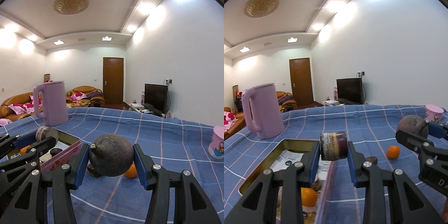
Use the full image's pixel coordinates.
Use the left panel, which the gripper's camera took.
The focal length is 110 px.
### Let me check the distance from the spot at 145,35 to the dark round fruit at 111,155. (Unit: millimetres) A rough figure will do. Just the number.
2921

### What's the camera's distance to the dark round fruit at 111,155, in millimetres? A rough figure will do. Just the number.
89

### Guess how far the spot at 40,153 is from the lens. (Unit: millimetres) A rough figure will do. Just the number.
108

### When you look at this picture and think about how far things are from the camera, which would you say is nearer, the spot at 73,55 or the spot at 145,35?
spot at 145,35

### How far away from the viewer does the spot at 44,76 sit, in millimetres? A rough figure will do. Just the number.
3783

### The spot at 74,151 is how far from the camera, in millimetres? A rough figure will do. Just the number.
239

